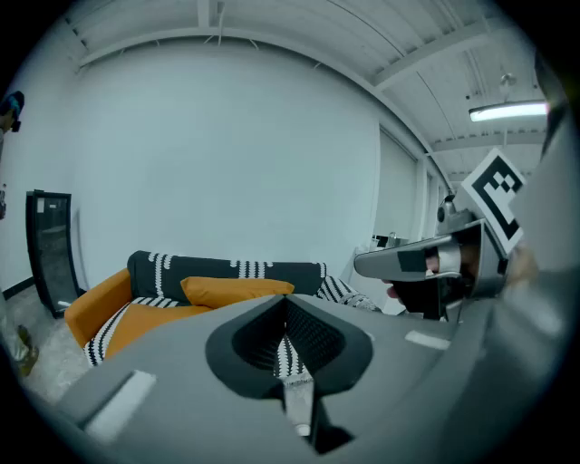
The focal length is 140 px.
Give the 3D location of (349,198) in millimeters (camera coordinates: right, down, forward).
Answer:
(581, -325, 1260)

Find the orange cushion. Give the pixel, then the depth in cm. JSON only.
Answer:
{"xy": [236, 290], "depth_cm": 57.1}

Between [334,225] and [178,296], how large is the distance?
138.8 centimetres

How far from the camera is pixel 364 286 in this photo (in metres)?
1.225

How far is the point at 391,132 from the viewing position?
1.617m

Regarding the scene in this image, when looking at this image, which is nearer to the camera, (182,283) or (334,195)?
(182,283)

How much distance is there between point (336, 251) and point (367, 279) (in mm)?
432

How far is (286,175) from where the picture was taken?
1.026 m

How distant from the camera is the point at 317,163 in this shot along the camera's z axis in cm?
110.3

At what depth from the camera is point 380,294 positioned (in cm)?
105.8

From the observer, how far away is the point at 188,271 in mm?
792

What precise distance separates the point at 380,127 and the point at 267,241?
2.362 meters

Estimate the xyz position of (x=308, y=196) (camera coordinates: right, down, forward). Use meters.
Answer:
(0.154, -0.298, 1.107)

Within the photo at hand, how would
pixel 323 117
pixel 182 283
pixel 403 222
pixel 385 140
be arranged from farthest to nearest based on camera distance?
pixel 403 222, pixel 385 140, pixel 323 117, pixel 182 283

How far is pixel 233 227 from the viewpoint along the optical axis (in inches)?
37.08

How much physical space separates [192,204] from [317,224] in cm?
98.5

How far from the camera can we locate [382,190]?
5.687 feet

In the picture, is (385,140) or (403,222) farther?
(403,222)
